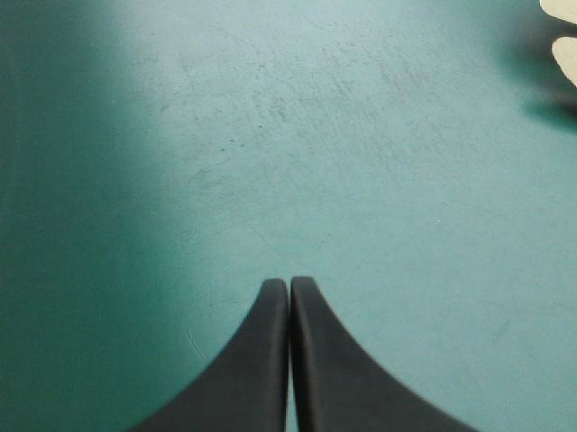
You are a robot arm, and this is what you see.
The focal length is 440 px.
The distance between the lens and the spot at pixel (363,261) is 0.311 m.
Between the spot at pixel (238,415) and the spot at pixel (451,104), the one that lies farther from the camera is the spot at pixel (451,104).
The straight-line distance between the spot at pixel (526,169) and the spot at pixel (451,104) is 0.093 m.
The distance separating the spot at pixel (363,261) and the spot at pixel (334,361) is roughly 0.239 m.
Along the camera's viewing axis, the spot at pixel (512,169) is 0.374 m out.
